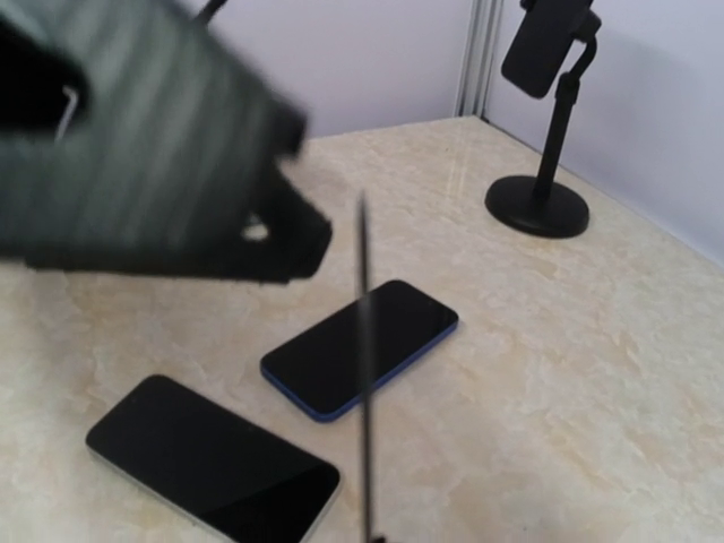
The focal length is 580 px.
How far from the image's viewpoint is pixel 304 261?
139 mm

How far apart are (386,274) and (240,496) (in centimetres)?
24.3

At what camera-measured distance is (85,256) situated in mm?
41

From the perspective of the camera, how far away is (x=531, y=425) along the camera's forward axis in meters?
0.365

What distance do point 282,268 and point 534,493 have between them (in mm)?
259

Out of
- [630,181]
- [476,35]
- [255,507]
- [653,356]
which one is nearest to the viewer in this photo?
[255,507]

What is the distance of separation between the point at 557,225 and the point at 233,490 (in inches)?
15.98

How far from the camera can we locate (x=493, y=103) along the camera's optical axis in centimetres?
82.5

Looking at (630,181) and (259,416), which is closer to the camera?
(259,416)

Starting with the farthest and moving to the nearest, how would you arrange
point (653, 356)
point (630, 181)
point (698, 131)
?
point (630, 181) > point (698, 131) > point (653, 356)

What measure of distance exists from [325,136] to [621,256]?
41.9cm

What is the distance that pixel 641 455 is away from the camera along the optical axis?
1.142 ft

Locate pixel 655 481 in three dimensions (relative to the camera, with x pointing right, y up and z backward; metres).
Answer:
(0.191, -0.134, -0.331)

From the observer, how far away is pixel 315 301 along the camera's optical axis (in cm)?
45.4

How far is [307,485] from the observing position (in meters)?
0.309

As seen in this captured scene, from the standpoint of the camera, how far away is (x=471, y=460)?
340 mm

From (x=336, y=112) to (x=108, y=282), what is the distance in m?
0.422

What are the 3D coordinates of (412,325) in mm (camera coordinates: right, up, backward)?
(42, -40, -425)

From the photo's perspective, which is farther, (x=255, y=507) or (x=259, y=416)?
(x=259, y=416)

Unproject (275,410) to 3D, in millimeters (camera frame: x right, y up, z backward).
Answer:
(-52, -88, -362)

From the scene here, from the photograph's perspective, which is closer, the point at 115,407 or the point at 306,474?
the point at 306,474

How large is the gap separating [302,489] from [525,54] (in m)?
0.420

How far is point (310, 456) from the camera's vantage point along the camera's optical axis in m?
0.324
